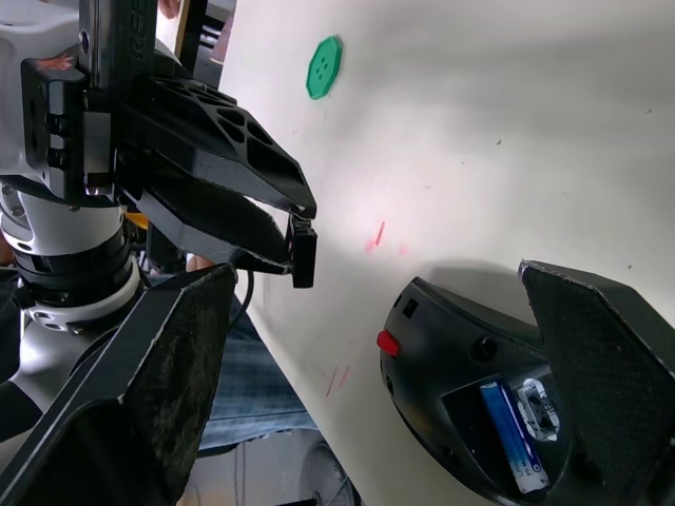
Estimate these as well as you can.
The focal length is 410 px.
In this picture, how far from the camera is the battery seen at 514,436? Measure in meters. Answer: 0.130
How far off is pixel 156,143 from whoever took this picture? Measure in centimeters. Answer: 11.1
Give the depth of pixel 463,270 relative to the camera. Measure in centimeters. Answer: 17.9
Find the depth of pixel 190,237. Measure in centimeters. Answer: 11.5
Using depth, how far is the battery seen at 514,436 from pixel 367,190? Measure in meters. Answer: 0.154
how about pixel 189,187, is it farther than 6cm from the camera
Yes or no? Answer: Yes.
